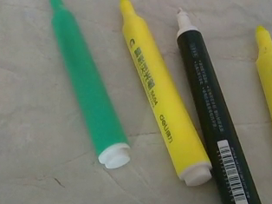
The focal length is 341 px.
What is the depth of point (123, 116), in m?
0.173
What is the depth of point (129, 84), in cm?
18.6
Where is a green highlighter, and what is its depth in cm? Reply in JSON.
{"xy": [88, 83], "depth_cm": 16.9}
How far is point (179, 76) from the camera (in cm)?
18.9
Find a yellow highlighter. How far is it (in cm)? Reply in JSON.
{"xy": [160, 92], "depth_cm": 16.6}
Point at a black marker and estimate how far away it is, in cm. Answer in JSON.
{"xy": [223, 135], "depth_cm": 15.2}
